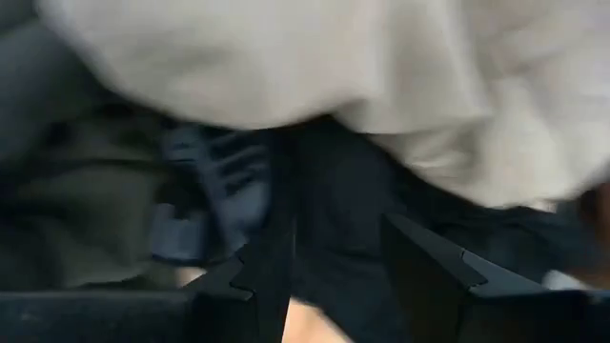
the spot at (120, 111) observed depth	17.3 centimetres
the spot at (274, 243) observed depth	8.2 centimetres
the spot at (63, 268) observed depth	17.0 centimetres
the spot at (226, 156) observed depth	18.2 centimetres
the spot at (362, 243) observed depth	19.8 centimetres
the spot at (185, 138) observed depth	17.6 centimetres
